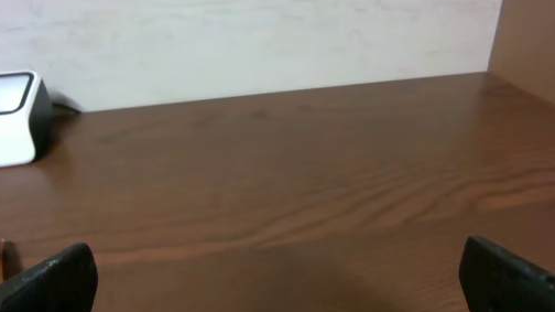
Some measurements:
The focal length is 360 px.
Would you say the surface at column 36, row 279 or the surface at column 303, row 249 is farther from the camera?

surface at column 303, row 249

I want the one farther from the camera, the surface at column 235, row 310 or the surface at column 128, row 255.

surface at column 128, row 255

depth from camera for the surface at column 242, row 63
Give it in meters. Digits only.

0.586

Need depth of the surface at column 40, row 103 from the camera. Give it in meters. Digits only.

0.477

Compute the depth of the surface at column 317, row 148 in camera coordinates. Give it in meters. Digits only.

0.464

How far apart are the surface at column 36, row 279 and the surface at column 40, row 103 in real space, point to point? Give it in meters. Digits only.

0.498

